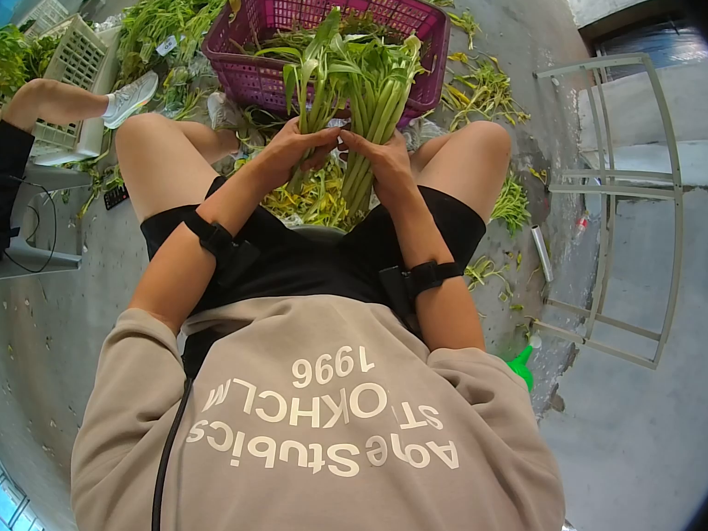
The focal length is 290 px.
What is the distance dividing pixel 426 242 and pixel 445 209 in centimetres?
8.7

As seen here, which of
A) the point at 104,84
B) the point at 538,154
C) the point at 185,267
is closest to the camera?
the point at 185,267

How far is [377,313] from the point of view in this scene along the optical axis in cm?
36.5

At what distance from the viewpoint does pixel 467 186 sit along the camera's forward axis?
1.382ft

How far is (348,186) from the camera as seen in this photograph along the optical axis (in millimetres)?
412

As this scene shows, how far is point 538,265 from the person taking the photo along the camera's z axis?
1.221m

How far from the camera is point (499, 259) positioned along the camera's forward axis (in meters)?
1.157

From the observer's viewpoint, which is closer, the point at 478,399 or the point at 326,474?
the point at 326,474

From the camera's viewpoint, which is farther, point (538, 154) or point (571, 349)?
point (571, 349)

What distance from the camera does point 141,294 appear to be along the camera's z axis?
27.1cm

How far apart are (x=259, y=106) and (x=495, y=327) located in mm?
1323

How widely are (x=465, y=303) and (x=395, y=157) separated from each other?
0.733ft

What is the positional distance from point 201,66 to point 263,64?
1.592ft

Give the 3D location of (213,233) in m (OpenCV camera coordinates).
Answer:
(-0.175, -0.041, 0.324)

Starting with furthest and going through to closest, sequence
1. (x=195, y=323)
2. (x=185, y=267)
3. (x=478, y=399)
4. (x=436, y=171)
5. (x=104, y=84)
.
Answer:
(x=104, y=84), (x=436, y=171), (x=195, y=323), (x=185, y=267), (x=478, y=399)

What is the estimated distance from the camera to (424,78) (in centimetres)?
67.9

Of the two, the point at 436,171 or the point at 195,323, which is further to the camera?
the point at 436,171

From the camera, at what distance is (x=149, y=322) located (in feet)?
0.826

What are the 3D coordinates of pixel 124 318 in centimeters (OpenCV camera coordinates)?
(-25.9, 6.0, 24.0)

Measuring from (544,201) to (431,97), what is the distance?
976 millimetres

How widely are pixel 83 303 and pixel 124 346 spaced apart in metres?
1.066

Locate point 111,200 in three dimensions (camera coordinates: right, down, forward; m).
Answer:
(-0.916, -0.255, 0.765)

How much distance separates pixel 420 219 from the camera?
1.259 ft
